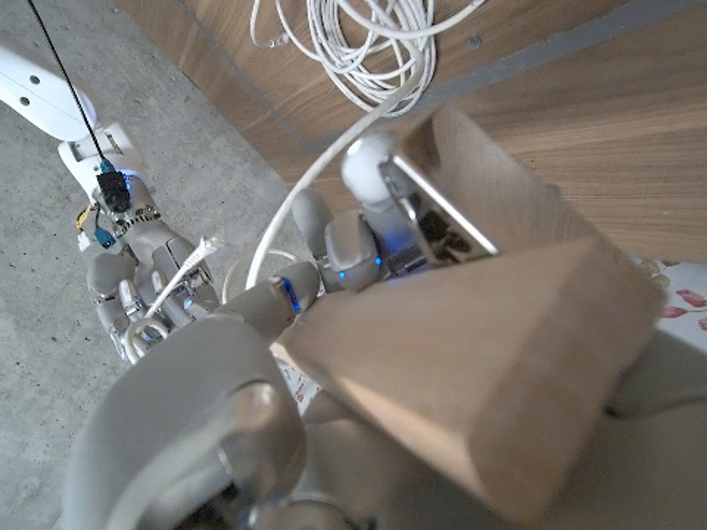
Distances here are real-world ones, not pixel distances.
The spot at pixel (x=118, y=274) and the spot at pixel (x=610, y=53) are 48 cm apart.
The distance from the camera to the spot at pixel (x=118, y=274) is 34 cm.
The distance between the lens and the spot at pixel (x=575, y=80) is 30 cm.
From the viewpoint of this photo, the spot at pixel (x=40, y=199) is 61 cm away.
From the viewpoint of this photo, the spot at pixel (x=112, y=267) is 34 cm away.
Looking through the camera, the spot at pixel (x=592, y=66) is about 28 cm away.
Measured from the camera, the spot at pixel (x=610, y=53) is 27 cm away.
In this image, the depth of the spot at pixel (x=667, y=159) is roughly 31 cm.
